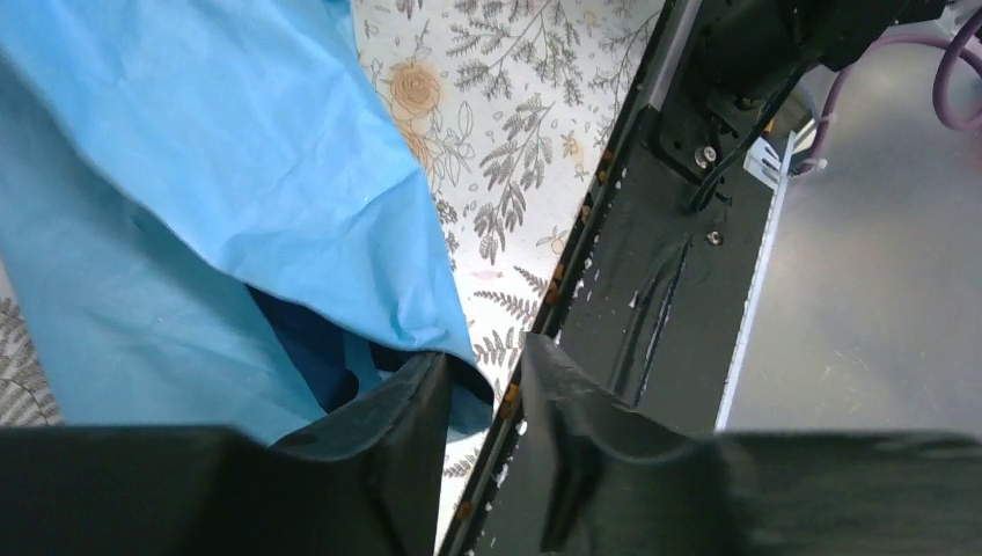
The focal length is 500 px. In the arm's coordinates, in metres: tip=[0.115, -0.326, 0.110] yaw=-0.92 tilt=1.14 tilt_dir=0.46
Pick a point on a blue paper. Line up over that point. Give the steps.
Blue paper: at (213, 173)
Spot straight below the gripper: (409, 366)
Error right in the picture ≈ -0.087 m
Error up in the picture ≈ 0.066 m
Picture right, in the arm's axes = (cos(yaw), sin(yaw)) = (cos(-0.92), sin(-0.92)) = (0.606, -0.796)
Picture up, in the arm's axes = (-sin(yaw), cos(yaw)) = (0.796, 0.606)
Move = error right × picture right + error up × picture up = -0.087 × (0.606, -0.796) + 0.066 × (0.796, 0.606) = (0.000, 0.109) m
New position = tip + move = (0.115, -0.326) + (0.000, 0.109) = (0.115, -0.217) m
Length of the move = √(0.000² + 0.109²) = 0.109 m
Lined up before moving (within 0.02 m)? 0.109 ≥ 0.02, so no
